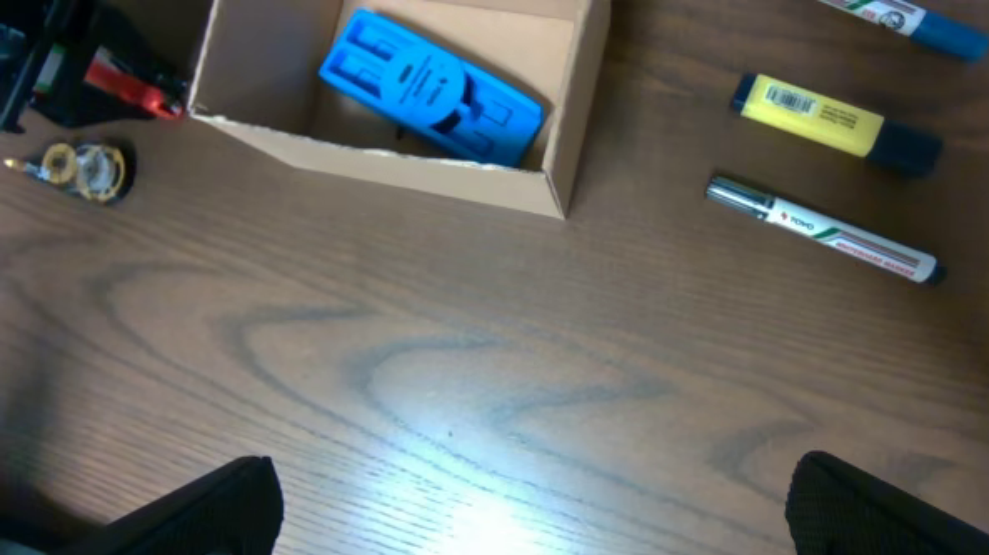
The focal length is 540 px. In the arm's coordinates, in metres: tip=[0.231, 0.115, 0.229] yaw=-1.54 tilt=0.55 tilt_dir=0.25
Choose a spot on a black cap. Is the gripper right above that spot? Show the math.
Black cap: at (906, 150)
Where the gripper would land: (582, 394)
Offset right in the picture ≈ 0.183 m
Offset up in the picture ≈ 0.138 m
Picture right, in the arm's axes = (cos(yaw), sin(yaw)) = (cos(-1.54), sin(-1.54)) = (0.031, -1.000)
Picture up, in the arm's axes = (-sin(yaw), cos(yaw)) = (1.000, 0.031)
Move = offset right × picture right + offset up × picture up = 0.183 × (0.031, -1.000) + 0.138 × (1.000, 0.031) = (0.144, -0.179) m
Goal = tip + move = (0.231, 0.115) + (0.144, -0.179) = (0.375, -0.064) m
Length of the move = √(0.144² + (-0.179)²) = 0.230 m
Lined up (within 0.02 m)? 0.230 ≥ 0.02, so no
